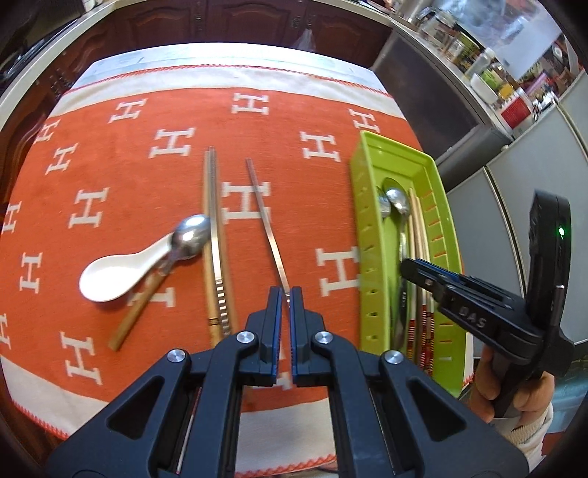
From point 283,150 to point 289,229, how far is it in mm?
97

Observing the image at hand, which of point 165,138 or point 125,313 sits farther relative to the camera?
point 165,138

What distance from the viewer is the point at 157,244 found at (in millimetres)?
170

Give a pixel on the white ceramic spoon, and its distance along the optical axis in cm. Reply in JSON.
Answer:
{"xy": [118, 272], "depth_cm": 14.6}

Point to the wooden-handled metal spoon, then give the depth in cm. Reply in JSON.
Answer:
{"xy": [189, 235], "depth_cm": 17.5}

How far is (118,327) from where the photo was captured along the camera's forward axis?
14.1 cm

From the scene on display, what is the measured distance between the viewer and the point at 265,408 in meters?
0.148

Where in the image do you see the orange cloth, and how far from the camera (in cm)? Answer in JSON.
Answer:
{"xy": [121, 191], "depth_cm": 18.3}

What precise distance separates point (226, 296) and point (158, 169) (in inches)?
5.80

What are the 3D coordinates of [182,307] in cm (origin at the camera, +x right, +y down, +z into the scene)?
(-8.8, 6.3, 16.5)

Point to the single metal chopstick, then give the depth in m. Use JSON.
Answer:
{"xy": [267, 228], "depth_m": 0.206}

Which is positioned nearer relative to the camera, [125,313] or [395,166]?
[125,313]

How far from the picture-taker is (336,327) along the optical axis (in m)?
0.189

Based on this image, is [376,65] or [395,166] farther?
[376,65]

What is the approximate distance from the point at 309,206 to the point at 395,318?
0.147 meters

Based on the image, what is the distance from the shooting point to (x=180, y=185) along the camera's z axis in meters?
0.202

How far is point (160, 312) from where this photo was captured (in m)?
0.158

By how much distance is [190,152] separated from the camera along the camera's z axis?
8.57 inches

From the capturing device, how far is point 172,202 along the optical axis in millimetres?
194

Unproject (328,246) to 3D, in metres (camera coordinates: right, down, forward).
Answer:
(0.039, 0.015, 0.218)

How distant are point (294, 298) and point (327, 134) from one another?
23.9 centimetres
